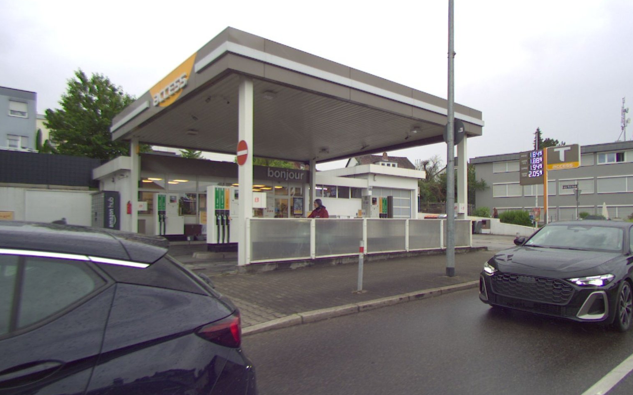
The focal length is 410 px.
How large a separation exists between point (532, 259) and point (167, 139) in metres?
15.6

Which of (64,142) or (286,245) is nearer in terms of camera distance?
(286,245)

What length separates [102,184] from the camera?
21.5 m

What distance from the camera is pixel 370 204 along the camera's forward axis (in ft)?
55.4

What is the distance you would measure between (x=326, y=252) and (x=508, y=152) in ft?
165

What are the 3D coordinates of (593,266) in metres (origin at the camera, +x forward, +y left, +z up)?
(5.15, -3.57, -0.86)

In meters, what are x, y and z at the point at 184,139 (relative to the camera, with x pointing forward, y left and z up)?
(17.64, 5.57, 2.36)

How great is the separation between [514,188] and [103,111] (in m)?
47.9

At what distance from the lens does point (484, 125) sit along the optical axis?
51.4 feet

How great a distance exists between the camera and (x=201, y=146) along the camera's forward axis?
1932 cm

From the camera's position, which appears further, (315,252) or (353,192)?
(353,192)

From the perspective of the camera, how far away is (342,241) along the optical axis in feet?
36.5

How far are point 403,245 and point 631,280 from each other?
753 centimetres

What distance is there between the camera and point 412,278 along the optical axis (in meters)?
8.56

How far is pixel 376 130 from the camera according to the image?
16.5 m

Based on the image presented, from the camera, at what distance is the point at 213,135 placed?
56.0 feet

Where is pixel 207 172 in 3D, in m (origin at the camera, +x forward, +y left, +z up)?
(19.17, 5.01, 1.11)

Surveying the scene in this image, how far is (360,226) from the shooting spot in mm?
11545

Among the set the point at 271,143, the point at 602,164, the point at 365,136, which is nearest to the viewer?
the point at 365,136

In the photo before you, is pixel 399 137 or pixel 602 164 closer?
pixel 399 137

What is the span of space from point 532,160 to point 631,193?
31379mm

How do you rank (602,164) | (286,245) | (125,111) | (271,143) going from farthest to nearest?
1. (602,164)
2. (271,143)
3. (125,111)
4. (286,245)

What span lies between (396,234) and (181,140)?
10509mm
